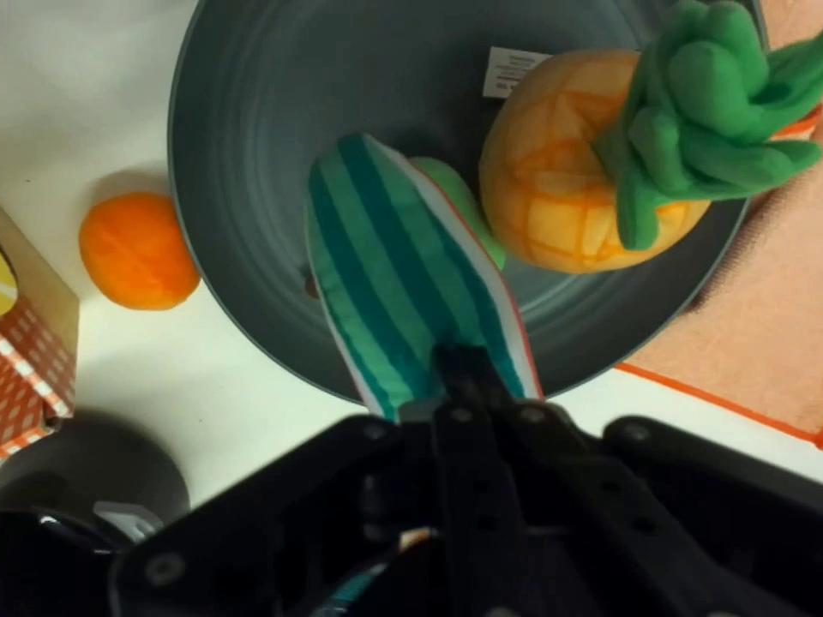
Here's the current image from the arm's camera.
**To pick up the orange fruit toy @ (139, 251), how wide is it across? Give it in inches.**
I'd say 1.8 in.

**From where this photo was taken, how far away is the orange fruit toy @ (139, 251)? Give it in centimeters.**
About 27.8 cm.

